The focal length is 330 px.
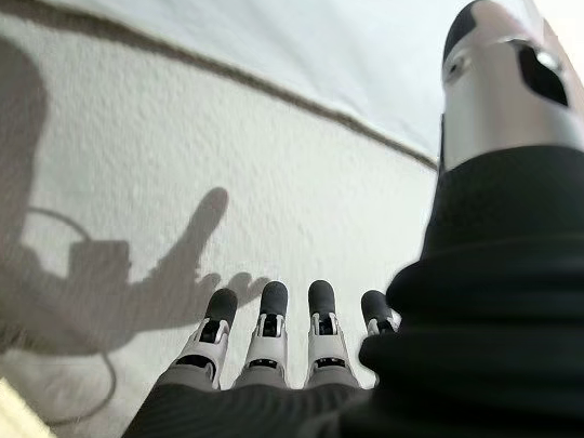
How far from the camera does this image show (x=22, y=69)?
19.3 centimetres

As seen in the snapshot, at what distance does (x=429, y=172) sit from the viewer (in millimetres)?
274

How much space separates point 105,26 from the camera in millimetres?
196

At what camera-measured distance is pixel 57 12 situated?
191 millimetres

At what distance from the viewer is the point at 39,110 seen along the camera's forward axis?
7.67 inches
